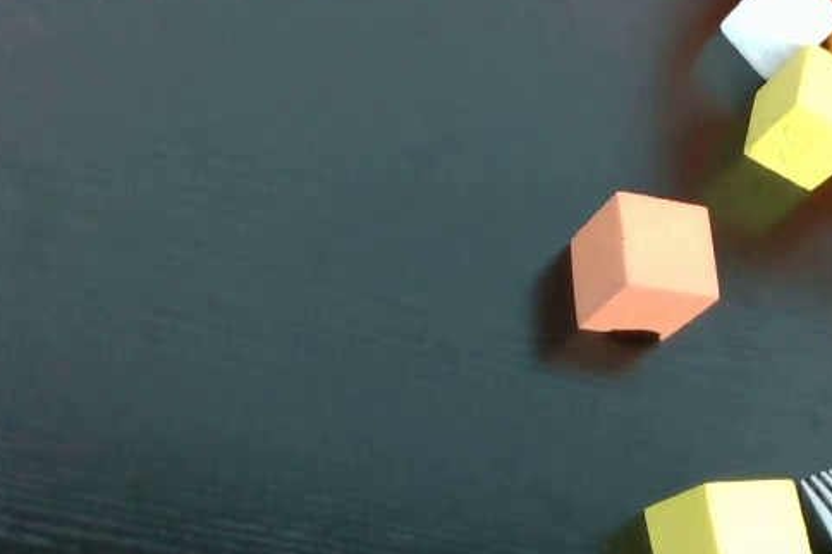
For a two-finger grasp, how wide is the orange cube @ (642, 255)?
0.050 m

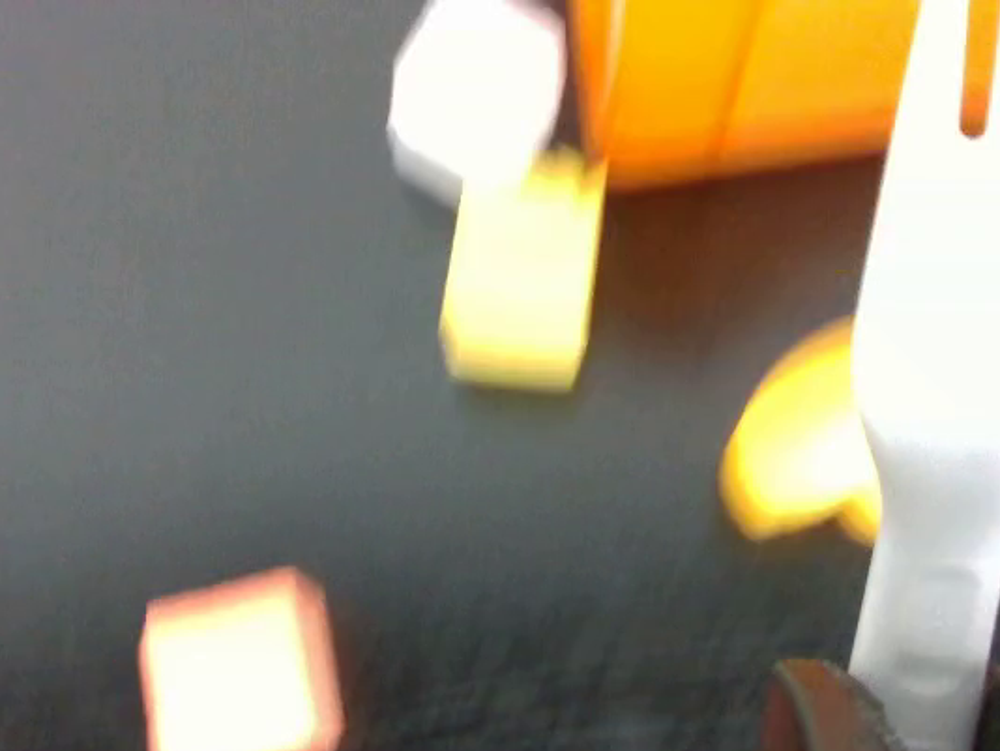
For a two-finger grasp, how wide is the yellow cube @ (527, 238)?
0.038 m

